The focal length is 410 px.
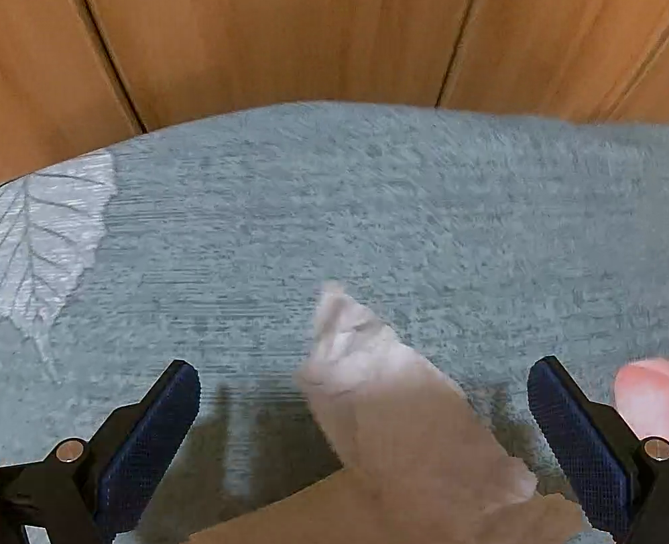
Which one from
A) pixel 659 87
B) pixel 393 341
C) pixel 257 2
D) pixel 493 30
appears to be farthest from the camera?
pixel 659 87

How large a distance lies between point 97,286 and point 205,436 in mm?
66

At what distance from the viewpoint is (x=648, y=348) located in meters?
0.123

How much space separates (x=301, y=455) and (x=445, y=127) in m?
0.132

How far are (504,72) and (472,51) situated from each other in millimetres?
78

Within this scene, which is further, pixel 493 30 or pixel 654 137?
pixel 493 30

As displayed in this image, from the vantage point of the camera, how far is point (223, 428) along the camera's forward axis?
0.115 m

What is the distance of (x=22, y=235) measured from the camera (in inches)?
5.41

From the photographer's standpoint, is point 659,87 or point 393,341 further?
point 659,87

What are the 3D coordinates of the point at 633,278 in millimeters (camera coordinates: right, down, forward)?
(118, 4, 133)

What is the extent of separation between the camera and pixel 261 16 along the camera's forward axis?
37.5cm

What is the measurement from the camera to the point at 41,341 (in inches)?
4.77

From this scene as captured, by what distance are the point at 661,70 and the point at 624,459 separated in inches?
29.61

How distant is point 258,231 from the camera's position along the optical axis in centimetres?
14.1

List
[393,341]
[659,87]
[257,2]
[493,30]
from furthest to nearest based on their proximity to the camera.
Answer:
[659,87], [493,30], [257,2], [393,341]

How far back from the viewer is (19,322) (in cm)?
12.3

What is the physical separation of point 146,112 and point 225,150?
1.273ft

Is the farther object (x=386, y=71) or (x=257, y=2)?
(x=386, y=71)

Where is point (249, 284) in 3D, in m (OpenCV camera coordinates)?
(-0.028, 0.004, 0.133)

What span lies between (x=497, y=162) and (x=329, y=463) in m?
0.125

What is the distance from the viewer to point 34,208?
143 mm

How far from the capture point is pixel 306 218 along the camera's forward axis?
142 millimetres

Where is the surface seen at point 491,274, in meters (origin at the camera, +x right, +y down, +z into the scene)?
(0.053, 0.001, 0.134)
